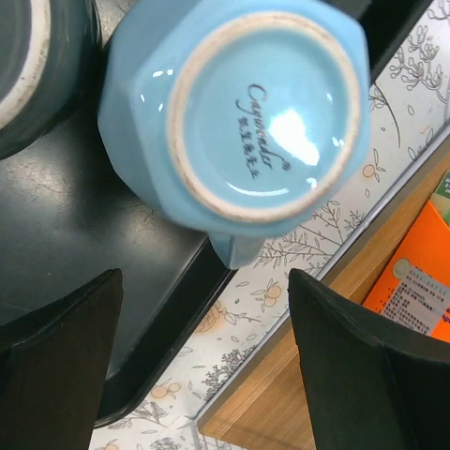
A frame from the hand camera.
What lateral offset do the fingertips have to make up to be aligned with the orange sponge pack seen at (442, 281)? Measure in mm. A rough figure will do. right by 131 millimetres
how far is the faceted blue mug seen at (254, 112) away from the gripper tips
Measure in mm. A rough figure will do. 82 millimetres
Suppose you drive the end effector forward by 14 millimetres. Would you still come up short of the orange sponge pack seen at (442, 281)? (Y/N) Y
